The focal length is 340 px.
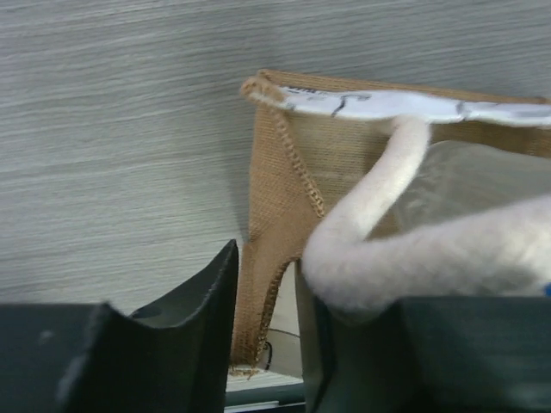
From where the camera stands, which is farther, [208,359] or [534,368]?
[208,359]

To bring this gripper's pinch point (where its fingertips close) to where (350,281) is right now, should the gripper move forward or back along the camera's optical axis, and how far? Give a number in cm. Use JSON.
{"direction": "back", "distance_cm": 6.7}

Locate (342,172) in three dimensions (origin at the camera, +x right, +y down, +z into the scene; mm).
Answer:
(50, -27, 257)

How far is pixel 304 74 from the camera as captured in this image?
0.235m

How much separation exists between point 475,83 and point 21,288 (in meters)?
0.395

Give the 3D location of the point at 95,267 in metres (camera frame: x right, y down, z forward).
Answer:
(-0.148, 0.048, 0.276)

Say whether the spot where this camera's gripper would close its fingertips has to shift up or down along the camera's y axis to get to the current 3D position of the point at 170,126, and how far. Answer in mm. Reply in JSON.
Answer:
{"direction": "up", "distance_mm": 78}

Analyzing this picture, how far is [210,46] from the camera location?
23.1cm

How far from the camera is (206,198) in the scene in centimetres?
26.3

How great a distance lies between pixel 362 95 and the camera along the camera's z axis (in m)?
0.225

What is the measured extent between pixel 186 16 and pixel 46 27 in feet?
0.307

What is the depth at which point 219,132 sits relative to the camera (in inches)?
9.77

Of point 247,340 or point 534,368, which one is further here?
point 247,340

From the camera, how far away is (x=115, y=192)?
258mm

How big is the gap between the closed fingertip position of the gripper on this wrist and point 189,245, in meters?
0.142

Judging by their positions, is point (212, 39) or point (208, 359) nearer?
point (208, 359)

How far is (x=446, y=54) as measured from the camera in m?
0.239

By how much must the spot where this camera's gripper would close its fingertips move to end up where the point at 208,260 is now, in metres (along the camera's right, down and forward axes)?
(-0.052, 0.025, 0.130)

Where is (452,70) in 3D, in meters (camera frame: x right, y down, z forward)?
(0.127, -0.100, 0.242)

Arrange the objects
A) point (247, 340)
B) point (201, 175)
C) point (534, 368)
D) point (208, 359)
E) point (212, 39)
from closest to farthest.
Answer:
point (534, 368) < point (208, 359) < point (247, 340) < point (212, 39) < point (201, 175)

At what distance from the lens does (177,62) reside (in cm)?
23.3

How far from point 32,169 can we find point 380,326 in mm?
289

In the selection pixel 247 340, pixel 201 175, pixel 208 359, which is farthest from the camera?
pixel 201 175

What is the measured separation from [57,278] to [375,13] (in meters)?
0.319

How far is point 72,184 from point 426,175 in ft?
0.870

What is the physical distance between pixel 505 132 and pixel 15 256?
0.395 m

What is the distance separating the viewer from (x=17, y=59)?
0.748ft
